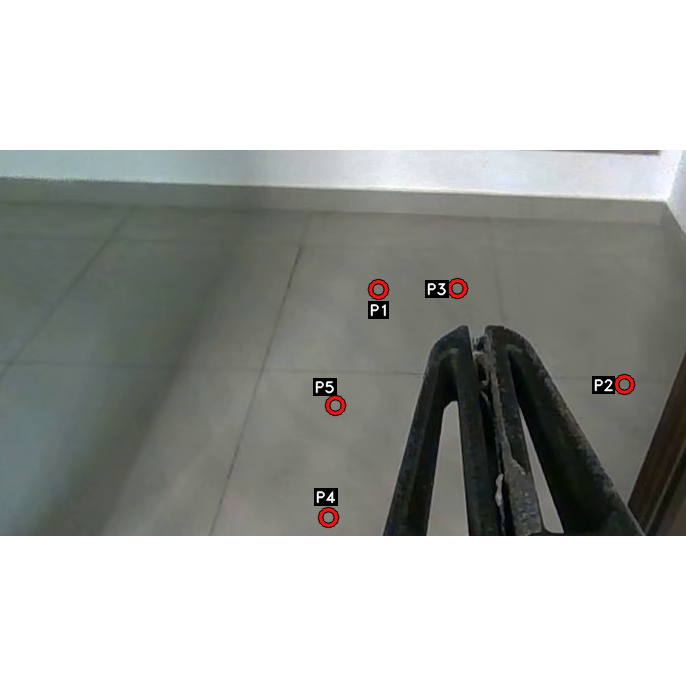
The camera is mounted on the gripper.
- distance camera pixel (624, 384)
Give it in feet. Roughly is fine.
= 4
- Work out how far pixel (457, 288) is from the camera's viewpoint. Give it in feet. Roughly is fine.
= 5
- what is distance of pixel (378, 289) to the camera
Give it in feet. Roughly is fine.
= 5
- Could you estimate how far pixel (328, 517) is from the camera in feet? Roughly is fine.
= 4
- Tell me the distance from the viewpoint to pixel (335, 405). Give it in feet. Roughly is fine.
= 4
